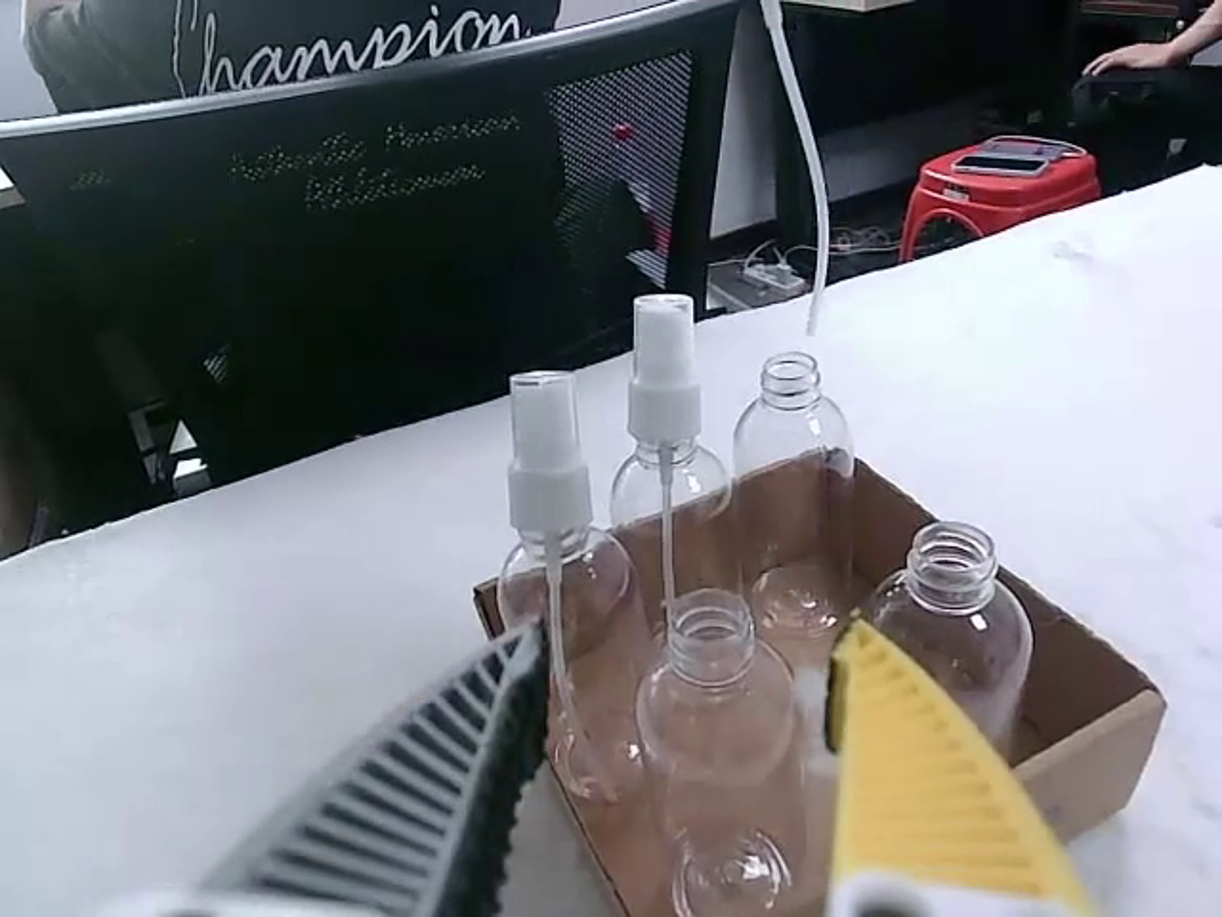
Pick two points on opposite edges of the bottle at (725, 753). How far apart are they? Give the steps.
Real size ≈ 3.7 cm
Endpoints: (646, 766), (800, 741)
Apparent size = √((800 - 646)² + (766 - 741)²) = 156 px
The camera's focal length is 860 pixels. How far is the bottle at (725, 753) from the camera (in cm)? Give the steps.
Depth = focal length · real size / apparent size = 860 · 3.7 / 156 = 20.4 cm
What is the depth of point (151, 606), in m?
0.402
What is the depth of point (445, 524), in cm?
42.2
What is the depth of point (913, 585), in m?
0.204
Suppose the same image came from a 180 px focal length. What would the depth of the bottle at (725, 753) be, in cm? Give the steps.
Depth = focal length · real size / apparent size = 180 · 3.7 / 156 = 4.3 cm
